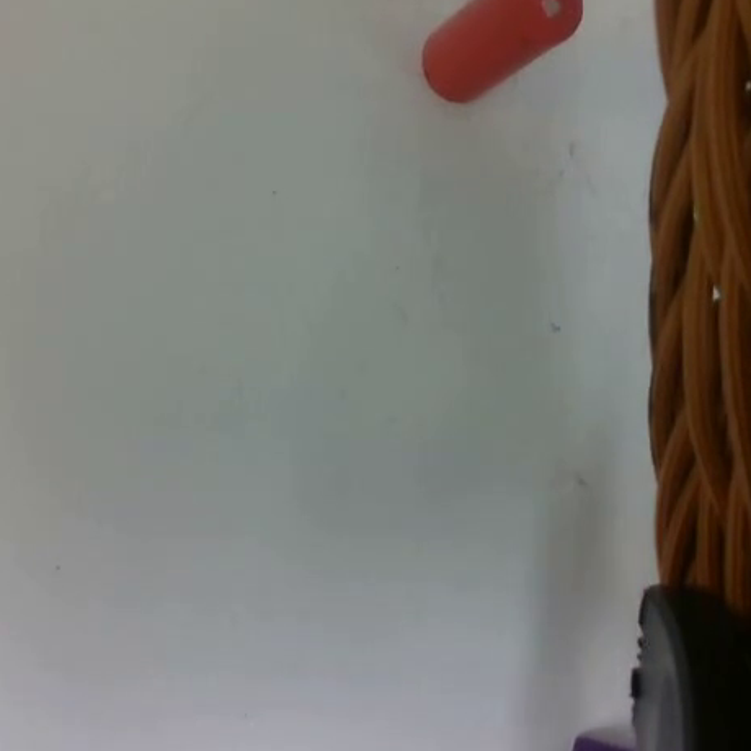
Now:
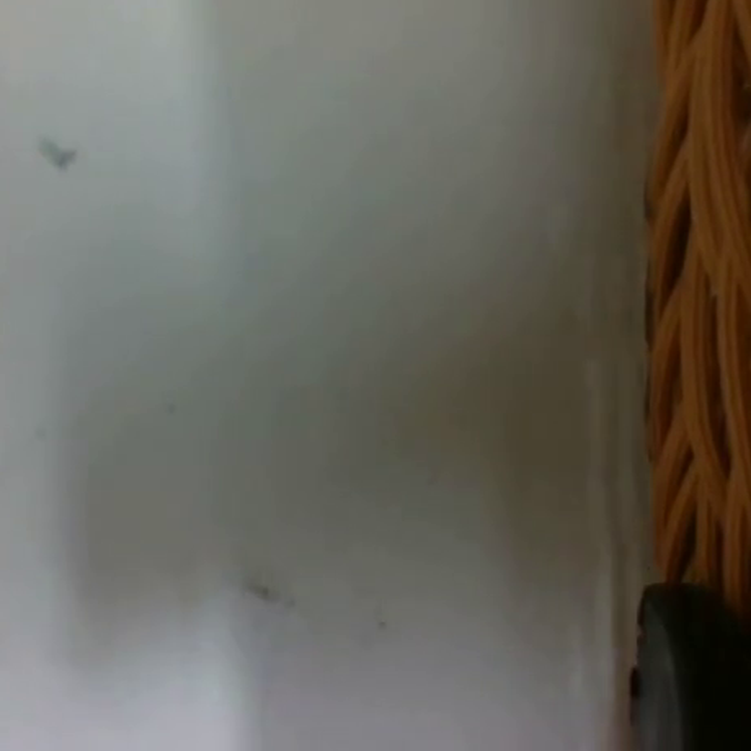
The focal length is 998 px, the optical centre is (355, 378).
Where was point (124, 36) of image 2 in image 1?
[561, 309]
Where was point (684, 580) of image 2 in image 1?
on the gripper
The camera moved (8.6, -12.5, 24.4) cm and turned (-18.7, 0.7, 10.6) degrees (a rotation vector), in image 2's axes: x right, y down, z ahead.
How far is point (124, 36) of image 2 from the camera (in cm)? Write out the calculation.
Match in image 1: (561, 309)
Lens distortion: small
Without the rotation = (561, 309) rotated by (18.7, -0.7, -10.6) degrees = (516, -77)
Parallax in x = 516 − 124 = 392 px
Pixels from centre = 516 − 355 = 161 px
Depth = (focal length × move right − pixels from centre × move ahead) ÷ parallax = (998 × 8.6 − 161 × 24.4) ÷ 392 = (8582.8 − 3928.4) ÷ 392 = 4654.4 ÷ 392 = 11.9 cm
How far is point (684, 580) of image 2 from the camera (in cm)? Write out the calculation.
Match in image 1: it moves with the camera, so can't triangulate
Depth ≈ 12.7 cm
